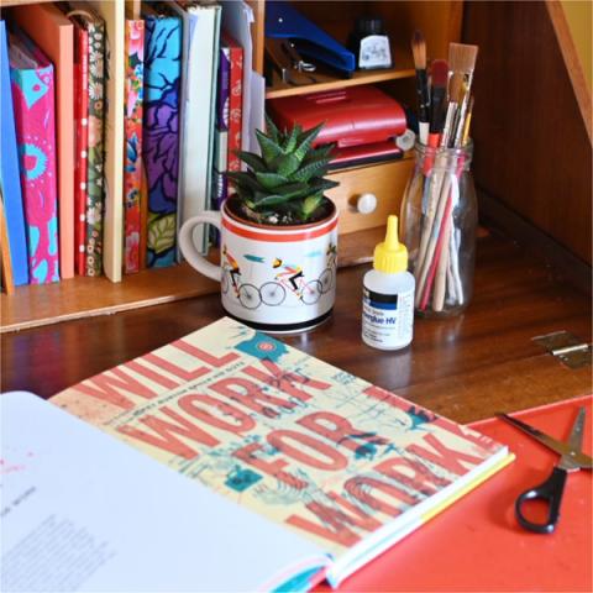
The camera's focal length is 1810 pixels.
> Please estimate how far the leaf patterned book at (x=162, y=131) lies from the jar of paintbrushes at (x=442, y=184). (Unit: metres) Number only.
0.23
> What is the distance between the camera and the leaf patterned book at (x=162, y=131)? (Unit: metres) Number only.
1.41
> How far into the scene is the glue bottle at (x=388, y=294), counting from the camera? (Unit: metres) Number only.
1.32
